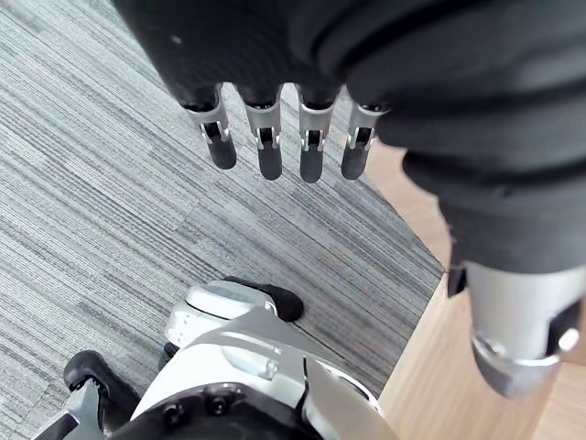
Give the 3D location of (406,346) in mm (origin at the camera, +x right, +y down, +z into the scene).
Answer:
(254, 286, 672)

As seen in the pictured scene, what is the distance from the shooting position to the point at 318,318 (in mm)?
631

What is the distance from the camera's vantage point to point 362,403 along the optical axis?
13.7 centimetres

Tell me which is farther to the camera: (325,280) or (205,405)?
(325,280)

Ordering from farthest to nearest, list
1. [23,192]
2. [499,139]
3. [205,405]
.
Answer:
[23,192], [205,405], [499,139]

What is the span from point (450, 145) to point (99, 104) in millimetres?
727

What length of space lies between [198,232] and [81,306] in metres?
0.252

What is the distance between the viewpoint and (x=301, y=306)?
62.0cm

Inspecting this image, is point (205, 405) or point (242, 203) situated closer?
point (205, 405)

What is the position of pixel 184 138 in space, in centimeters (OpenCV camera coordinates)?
(-25.4, -19.5, 60.5)

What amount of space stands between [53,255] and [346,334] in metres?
0.618

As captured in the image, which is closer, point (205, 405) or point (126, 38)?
point (205, 405)

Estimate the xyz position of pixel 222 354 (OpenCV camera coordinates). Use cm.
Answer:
(-3.2, 5.0, 11.1)

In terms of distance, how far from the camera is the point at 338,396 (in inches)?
5.13

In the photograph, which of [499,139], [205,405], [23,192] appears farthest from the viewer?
[23,192]

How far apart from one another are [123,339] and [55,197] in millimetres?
305

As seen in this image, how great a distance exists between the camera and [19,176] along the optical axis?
52.7 centimetres

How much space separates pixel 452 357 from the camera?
2.030ft

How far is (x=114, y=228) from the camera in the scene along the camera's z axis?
0.555 m

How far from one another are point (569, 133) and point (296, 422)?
11.8cm

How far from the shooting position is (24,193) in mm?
526

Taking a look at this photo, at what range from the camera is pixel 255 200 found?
2.056ft

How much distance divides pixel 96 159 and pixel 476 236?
27.05 inches
